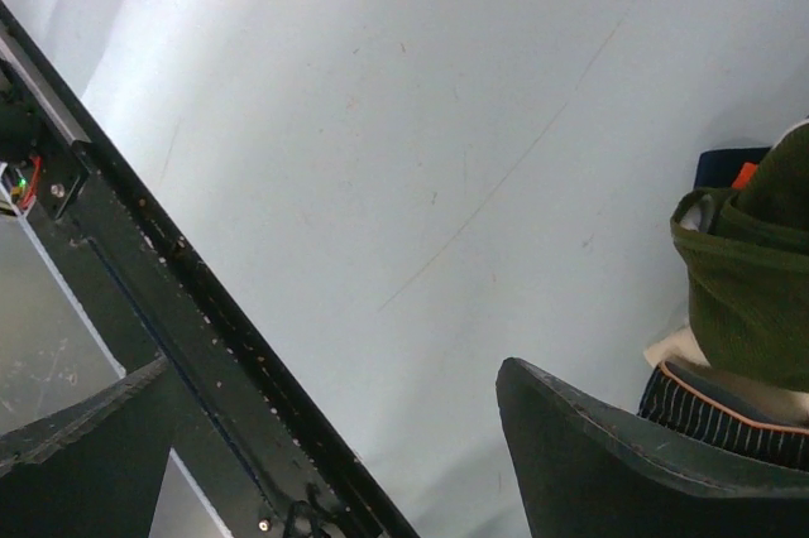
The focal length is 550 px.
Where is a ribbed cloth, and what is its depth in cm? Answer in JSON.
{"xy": [776, 259], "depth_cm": 24.9}
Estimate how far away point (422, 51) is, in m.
0.382
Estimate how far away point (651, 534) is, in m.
0.077
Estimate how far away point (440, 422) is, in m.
0.395
